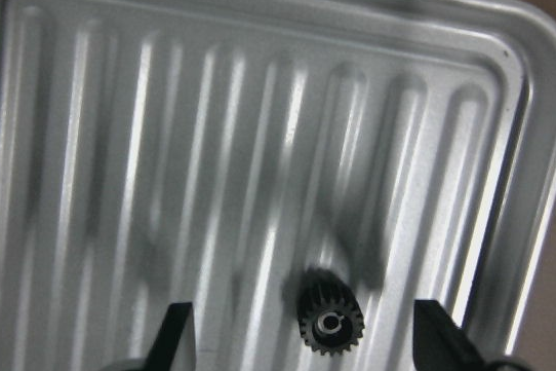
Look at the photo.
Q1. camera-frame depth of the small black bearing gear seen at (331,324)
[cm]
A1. about 15.6 centimeters

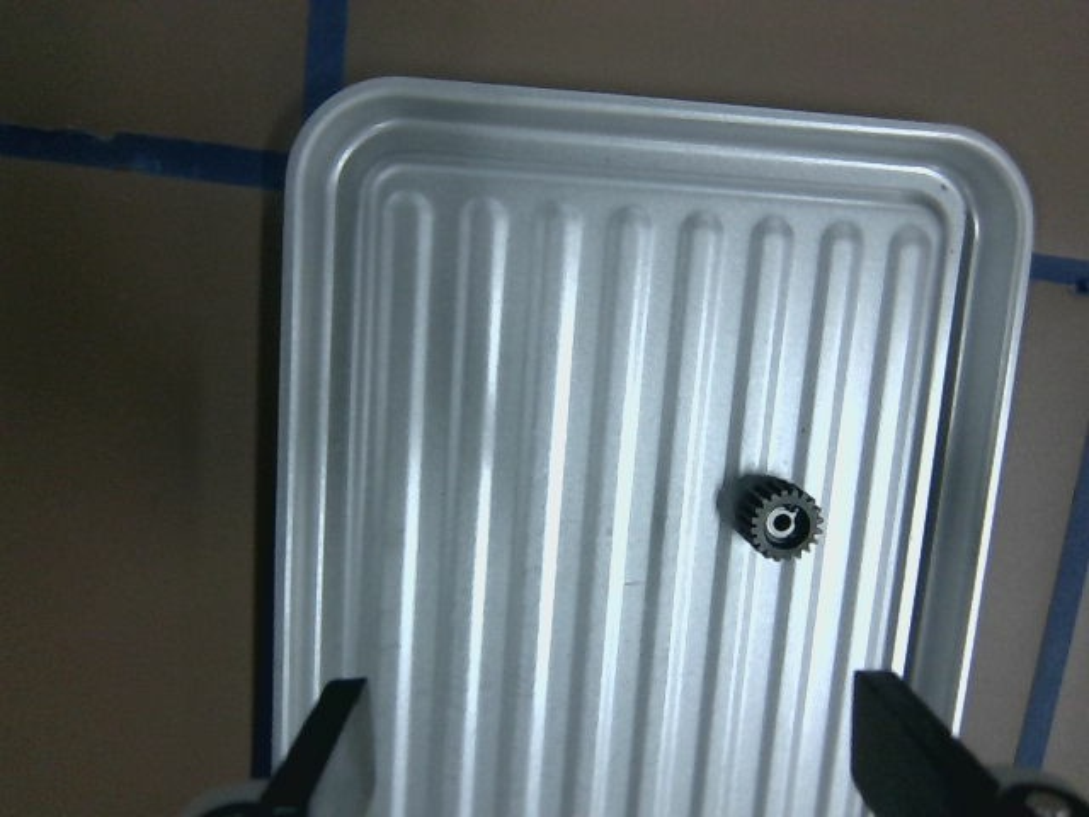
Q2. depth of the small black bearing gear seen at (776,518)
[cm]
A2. about 22.2 centimeters

